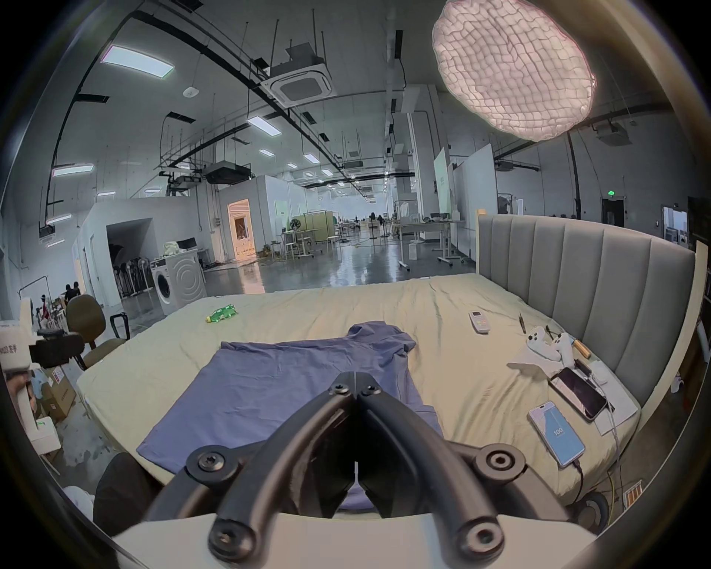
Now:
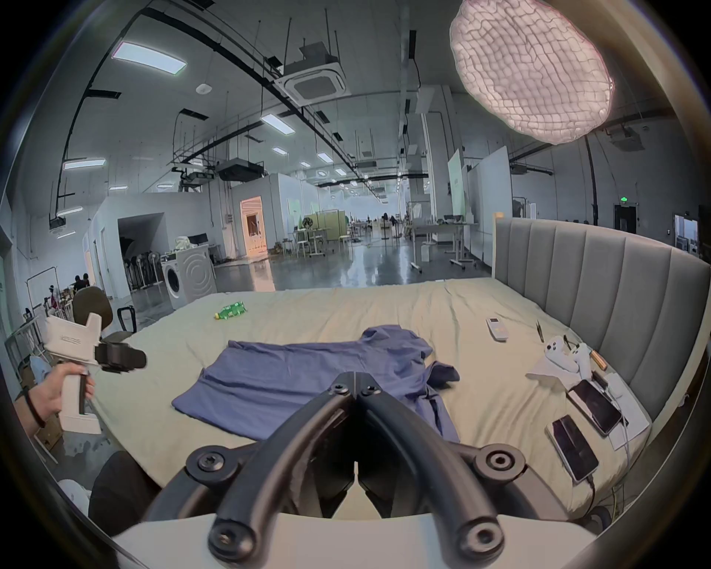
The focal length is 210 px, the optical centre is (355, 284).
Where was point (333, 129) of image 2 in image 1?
[319, 129]
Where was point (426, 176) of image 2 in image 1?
[412, 174]
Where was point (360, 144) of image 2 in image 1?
[346, 144]
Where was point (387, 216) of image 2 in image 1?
[374, 215]
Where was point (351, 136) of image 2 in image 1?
[338, 136]
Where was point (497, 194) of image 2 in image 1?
[483, 191]
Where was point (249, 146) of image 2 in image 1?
[236, 148]
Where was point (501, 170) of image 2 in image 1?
[486, 168]
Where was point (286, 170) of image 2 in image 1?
[273, 172]
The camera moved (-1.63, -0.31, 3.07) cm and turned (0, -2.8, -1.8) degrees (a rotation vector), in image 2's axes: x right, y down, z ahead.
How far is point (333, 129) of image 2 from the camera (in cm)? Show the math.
Match in image 1: (319, 129)
Lens distortion: too large to triangulate
Depth by eye ≈ 681.4 cm
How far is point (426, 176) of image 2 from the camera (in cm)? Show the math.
Match in image 1: (412, 174)
Lens distortion: too large to triangulate
Depth by eye ≈ 681.5 cm
